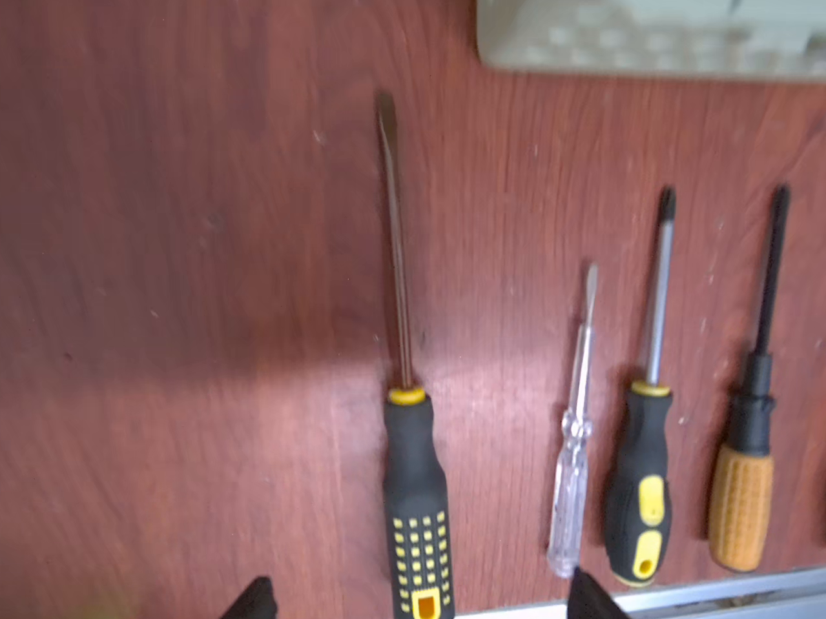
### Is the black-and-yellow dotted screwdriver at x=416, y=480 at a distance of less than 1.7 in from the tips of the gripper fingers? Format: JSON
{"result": false}

